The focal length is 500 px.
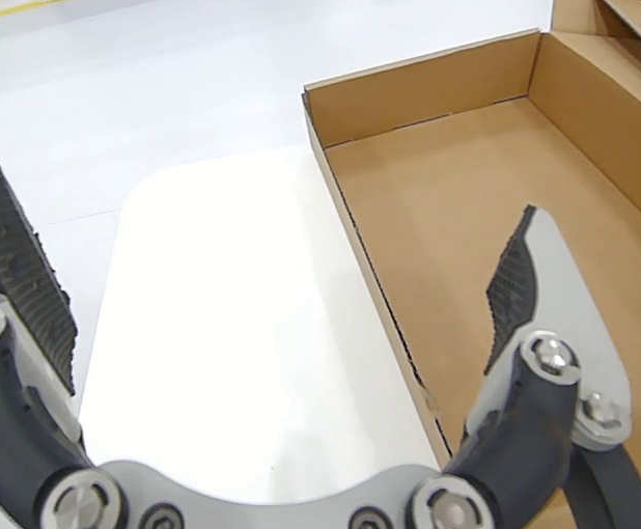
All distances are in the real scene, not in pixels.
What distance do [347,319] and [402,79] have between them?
202 mm

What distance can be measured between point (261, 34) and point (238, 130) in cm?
54.3

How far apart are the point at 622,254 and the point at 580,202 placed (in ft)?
0.158

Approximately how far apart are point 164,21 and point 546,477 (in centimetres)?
223.3

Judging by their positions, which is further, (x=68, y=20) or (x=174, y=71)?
(x=68, y=20)

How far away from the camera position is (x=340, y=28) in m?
1.738

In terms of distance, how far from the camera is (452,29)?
1.662 metres

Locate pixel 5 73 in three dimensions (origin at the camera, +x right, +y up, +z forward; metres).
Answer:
(-1.311, 0.782, 1.821)

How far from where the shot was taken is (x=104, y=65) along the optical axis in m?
1.765

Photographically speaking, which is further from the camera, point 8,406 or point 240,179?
point 240,179

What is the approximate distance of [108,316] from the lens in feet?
1.162

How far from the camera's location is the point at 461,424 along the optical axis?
293mm

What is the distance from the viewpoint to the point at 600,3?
0.413 meters

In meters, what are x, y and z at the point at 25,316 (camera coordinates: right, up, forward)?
(-0.056, -0.010, 0.090)

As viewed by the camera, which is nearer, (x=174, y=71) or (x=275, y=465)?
(x=275, y=465)

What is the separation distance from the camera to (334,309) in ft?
1.143

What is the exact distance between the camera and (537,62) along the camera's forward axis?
16.60 inches

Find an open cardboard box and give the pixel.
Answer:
[555,202]
